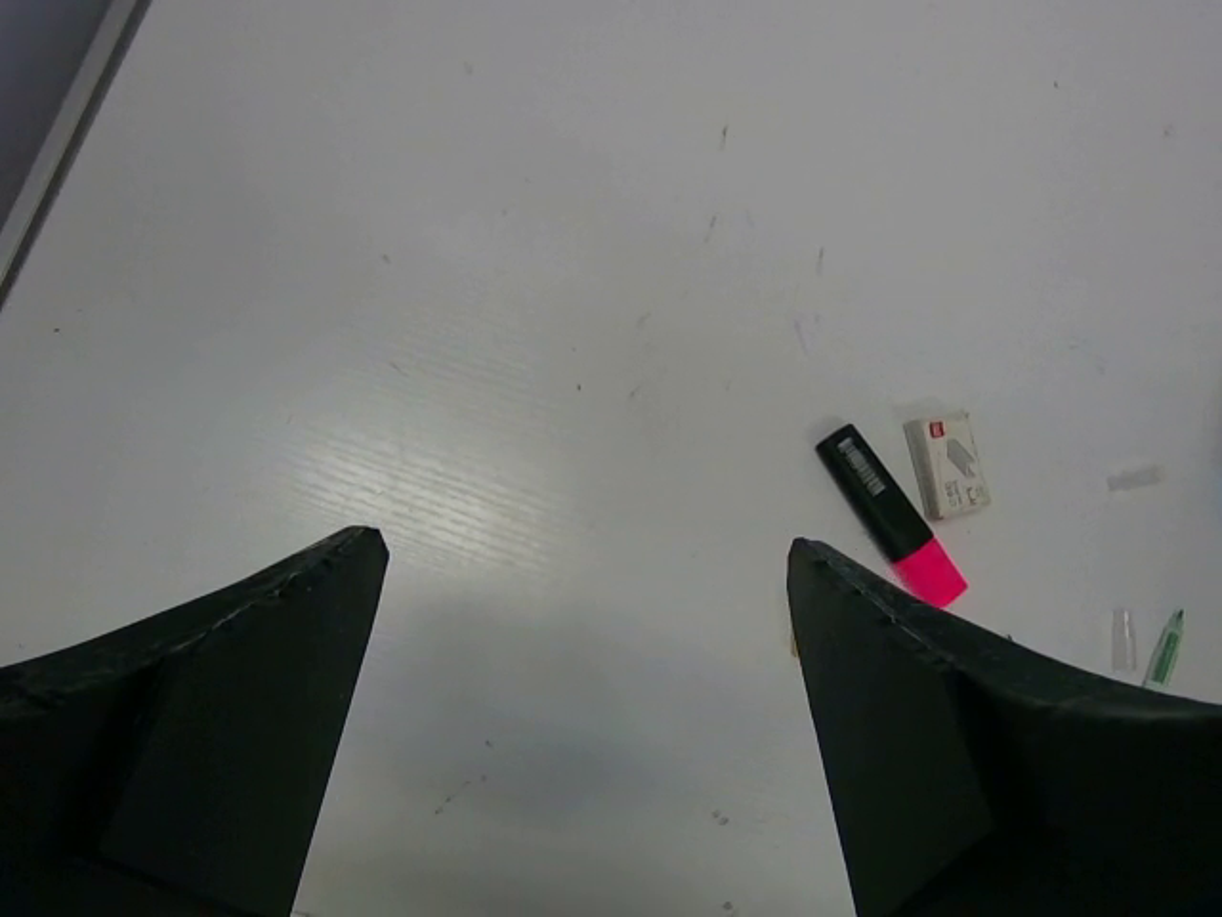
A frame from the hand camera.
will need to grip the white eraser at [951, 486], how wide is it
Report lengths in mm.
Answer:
33 millimeters
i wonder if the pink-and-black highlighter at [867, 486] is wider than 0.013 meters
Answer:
Yes.
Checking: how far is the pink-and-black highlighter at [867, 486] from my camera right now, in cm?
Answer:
It's 38.4 centimeters away.
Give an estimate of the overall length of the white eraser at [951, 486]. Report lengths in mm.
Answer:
I'd say 53 millimeters.
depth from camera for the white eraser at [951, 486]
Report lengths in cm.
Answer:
I'd say 39.1 centimeters.
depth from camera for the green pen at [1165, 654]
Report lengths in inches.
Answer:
It's roughly 16.3 inches from the lens.
